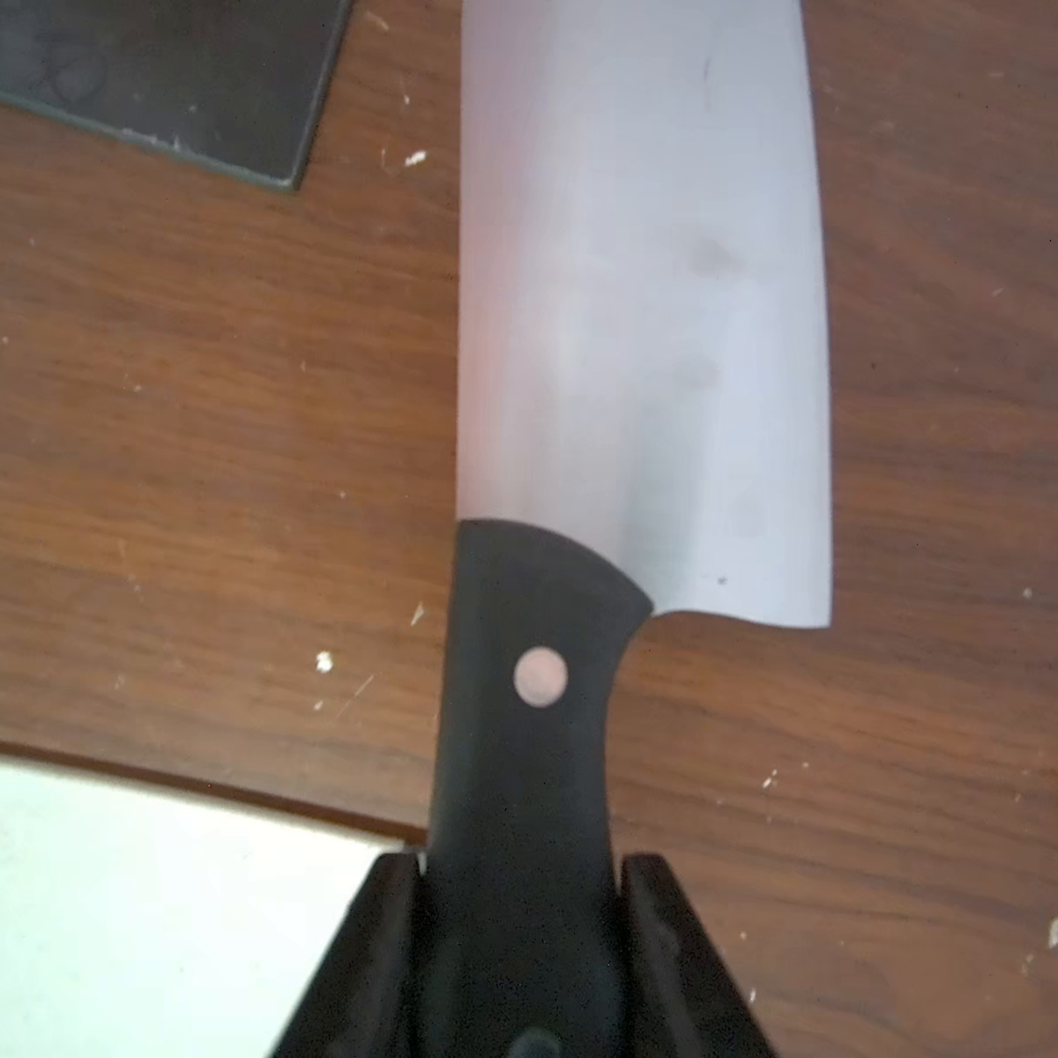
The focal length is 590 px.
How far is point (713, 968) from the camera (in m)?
0.066
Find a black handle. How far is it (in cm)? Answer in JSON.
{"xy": [524, 979], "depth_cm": 6.7}
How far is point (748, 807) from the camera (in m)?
0.171
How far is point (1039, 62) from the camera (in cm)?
19.4
